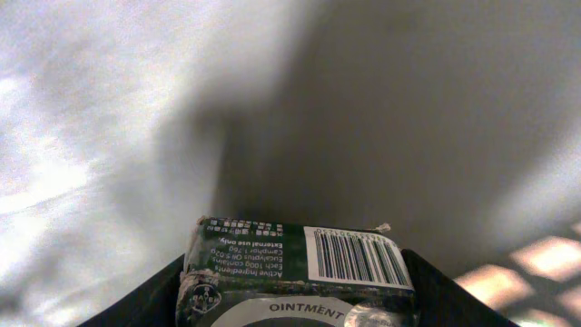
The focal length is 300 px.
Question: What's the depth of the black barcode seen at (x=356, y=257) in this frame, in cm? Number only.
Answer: 7.3

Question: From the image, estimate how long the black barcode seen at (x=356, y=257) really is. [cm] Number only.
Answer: 2.4

